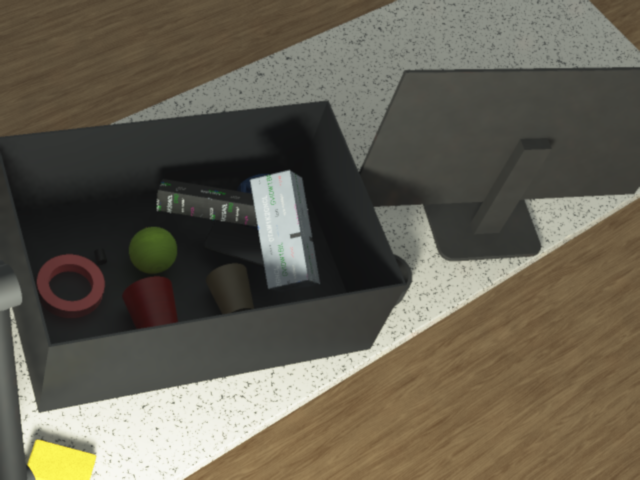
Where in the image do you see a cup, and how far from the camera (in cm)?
(151, 302), 220.2 cm

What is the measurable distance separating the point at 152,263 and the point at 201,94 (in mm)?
463

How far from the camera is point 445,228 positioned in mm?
2544

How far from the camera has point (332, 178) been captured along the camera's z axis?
7.859 feet

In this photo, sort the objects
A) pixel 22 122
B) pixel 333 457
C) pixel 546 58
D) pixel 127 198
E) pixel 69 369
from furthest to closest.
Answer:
pixel 22 122, pixel 333 457, pixel 546 58, pixel 127 198, pixel 69 369

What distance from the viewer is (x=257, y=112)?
7.623 ft

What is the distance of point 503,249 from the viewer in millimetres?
2550

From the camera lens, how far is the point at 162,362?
2125 mm

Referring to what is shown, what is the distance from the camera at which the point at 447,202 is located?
8.143 feet

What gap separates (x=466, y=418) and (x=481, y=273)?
0.918 meters

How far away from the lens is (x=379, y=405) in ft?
10.835

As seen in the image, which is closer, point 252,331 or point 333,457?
point 252,331

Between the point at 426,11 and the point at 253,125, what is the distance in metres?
0.708

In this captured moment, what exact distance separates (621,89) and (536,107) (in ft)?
0.508

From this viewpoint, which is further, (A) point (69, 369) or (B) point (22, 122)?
(B) point (22, 122)

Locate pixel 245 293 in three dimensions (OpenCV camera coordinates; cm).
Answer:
(-13.0, 9.3, 227.8)

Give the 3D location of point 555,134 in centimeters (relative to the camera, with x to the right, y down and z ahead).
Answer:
(42.6, -19.1, 236.7)

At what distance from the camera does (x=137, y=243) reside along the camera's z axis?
2276 millimetres
